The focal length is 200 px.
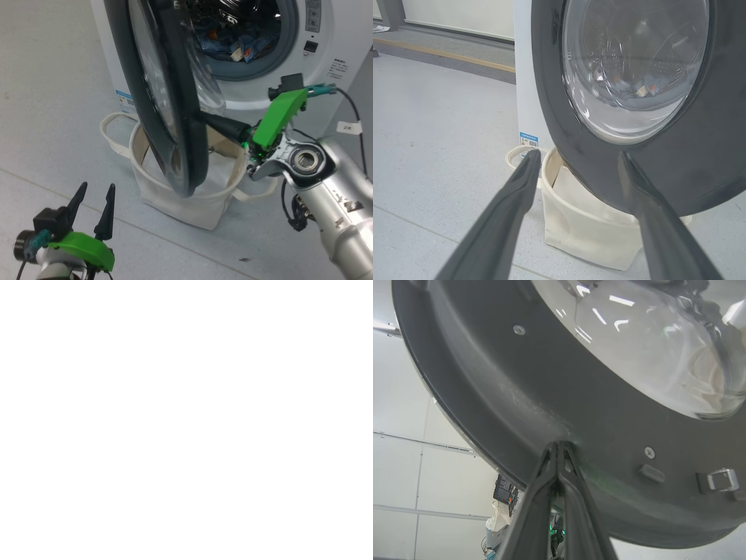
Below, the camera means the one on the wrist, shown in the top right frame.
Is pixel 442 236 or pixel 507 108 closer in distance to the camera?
pixel 442 236

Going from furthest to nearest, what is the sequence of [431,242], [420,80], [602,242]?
[420,80]
[431,242]
[602,242]

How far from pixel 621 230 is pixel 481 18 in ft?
4.866

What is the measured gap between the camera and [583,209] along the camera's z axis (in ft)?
1.626

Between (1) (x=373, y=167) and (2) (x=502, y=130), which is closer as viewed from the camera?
(1) (x=373, y=167)

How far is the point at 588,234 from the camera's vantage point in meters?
0.396

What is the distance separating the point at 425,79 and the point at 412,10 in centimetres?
65.7

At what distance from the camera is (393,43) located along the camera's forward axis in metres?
1.344

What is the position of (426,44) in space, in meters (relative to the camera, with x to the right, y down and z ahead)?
(-0.865, -0.627, 1.334)

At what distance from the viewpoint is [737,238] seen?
0.532 meters

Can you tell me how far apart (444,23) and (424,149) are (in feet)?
3.627

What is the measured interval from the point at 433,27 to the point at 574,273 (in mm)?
1778

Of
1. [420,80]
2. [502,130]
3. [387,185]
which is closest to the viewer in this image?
[387,185]

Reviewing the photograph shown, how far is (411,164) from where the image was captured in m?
0.706

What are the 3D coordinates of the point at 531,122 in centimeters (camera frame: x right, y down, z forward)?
(-8.2, -5.4, 60.3)

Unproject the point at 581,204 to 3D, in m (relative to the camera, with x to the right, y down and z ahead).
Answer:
(0.058, 0.168, 0.505)

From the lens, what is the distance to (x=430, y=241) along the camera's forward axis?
507mm

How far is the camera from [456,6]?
130.4cm

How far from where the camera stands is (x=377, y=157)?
2.373 ft

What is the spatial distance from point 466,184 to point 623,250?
0.503m

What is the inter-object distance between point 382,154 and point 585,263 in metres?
0.775

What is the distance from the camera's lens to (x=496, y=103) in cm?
107.7
